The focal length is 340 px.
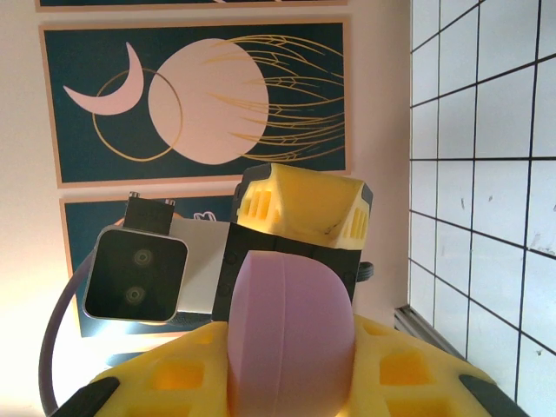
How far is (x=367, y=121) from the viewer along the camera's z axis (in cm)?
73.6

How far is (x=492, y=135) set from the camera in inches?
16.98

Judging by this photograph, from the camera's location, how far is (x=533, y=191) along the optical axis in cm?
36.8

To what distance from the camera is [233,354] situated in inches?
2.78

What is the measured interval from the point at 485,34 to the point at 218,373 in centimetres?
52.6

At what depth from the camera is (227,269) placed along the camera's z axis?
178 millimetres

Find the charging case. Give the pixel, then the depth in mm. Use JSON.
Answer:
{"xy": [291, 321], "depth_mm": 70}

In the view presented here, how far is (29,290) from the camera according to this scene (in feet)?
2.464

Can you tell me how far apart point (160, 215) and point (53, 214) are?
0.705 metres

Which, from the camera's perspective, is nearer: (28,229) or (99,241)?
(99,241)

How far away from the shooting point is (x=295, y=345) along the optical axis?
0.068 m

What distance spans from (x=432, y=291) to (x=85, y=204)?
719 mm

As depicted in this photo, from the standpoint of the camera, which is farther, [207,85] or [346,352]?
[207,85]

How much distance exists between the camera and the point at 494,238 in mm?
437

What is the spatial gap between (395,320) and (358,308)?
0.091 m

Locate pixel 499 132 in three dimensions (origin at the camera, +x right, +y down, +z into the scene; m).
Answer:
(0.272, -0.098, 0.418)

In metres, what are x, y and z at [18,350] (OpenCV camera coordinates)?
(-0.579, 0.310, 0.760)

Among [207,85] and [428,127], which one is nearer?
[428,127]
